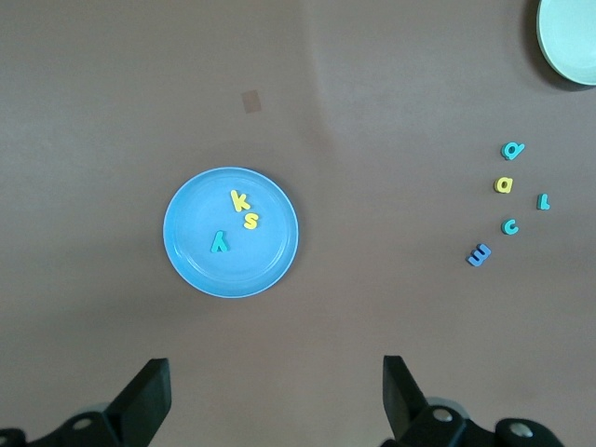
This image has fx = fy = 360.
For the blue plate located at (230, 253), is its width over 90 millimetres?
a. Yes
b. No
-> a
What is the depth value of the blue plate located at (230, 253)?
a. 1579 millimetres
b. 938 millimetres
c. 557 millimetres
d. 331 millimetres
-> c
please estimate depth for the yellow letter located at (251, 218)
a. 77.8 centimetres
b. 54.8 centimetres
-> b
